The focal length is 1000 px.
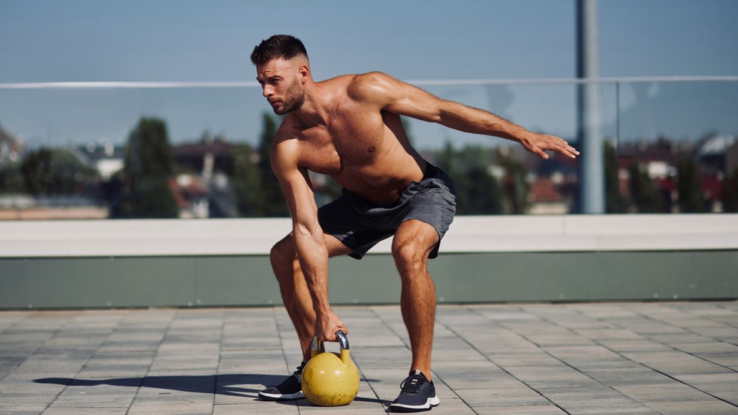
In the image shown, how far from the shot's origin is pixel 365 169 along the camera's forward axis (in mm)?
4791

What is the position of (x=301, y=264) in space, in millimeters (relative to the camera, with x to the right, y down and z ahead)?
(-313, 267, 4657)

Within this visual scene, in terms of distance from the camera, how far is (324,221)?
16.6ft

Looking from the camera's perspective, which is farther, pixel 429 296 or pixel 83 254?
pixel 83 254

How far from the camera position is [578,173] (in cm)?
896

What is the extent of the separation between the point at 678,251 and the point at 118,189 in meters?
4.88

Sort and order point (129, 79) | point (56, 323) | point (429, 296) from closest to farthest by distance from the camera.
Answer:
point (429, 296)
point (56, 323)
point (129, 79)

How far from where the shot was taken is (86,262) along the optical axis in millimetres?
8326

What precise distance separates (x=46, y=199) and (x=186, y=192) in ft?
3.98

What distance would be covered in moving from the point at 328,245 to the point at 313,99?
76 centimetres

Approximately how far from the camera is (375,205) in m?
5.00

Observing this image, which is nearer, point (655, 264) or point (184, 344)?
point (184, 344)

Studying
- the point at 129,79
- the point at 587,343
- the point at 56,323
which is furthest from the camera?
the point at 129,79

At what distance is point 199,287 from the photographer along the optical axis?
8.45 metres

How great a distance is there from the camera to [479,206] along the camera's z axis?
8960 mm

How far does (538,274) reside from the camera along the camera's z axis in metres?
8.64

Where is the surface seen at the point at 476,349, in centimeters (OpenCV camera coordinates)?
(67, 89, 629)

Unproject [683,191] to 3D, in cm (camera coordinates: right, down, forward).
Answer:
(283, -15, 907)

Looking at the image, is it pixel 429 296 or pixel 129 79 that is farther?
pixel 129 79

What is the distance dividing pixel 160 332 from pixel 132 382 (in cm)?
198

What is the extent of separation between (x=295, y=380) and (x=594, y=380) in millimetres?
1553

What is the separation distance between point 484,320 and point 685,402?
3223mm

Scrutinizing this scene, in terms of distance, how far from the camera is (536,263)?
28.3 feet
